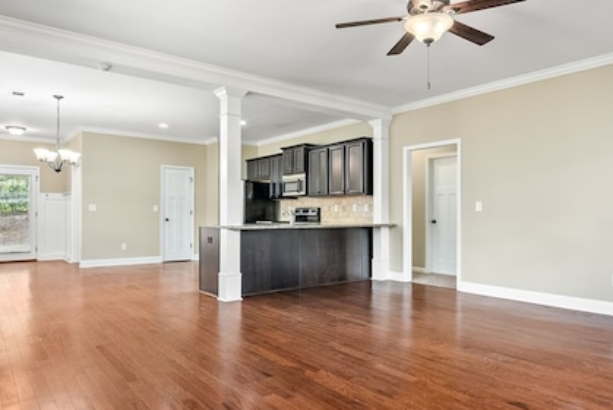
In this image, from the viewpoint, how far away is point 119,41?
14.2 ft

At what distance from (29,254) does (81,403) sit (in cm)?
873

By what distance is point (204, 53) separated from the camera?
15.1ft

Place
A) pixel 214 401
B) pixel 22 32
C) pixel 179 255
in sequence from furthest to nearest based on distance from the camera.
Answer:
pixel 179 255
pixel 22 32
pixel 214 401

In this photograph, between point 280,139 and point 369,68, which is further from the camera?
point 280,139

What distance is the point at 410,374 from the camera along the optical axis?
8.99 feet

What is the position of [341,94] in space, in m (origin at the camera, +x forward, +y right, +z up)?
(6.08, 0.49, 1.49)

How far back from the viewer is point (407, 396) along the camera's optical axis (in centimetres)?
241

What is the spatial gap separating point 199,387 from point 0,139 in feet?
30.3

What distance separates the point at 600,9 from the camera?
135 inches

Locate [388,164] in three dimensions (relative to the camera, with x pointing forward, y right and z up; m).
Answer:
(6.93, 1.30, 0.62)

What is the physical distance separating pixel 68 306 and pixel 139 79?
9.05 feet

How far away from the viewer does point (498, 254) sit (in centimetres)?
531

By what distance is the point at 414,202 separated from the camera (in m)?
7.92

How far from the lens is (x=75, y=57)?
14.1 feet

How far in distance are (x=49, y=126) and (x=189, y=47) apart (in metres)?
5.60

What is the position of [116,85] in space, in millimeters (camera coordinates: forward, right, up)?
(5920, -2402, 1506)

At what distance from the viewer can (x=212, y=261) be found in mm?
5609

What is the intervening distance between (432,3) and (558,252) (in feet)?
10.7

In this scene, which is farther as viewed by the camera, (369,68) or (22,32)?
(369,68)

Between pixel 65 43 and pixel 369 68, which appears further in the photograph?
pixel 369 68

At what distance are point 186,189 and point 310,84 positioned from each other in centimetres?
522

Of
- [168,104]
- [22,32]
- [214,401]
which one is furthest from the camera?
[168,104]
